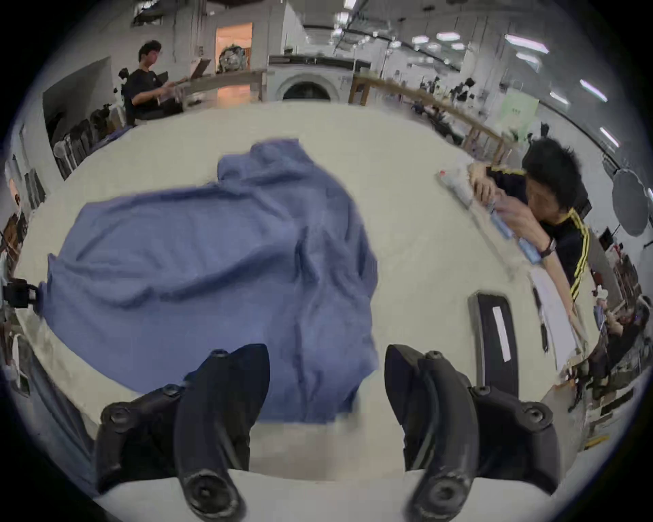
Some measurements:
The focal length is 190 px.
* **the spot at pixel (430, 223) depth estimate:** 27.7 cm
* **larger camera distance the spot at pixel (413, 201) or the spot at pixel (385, 270):** the spot at pixel (413, 201)
* **the spot at pixel (193, 232) ↔ the spot at pixel (431, 319) distance:** 30.5 cm
* **the spot at pixel (190, 294) depth from viewpoint:** 17.3 cm
* **farther from viewpoint the spot at pixel (431, 319) vs the spot at pixel (186, 130):** the spot at pixel (186, 130)
* **the spot at pixel (193, 232) observed depth:** 21.1 cm
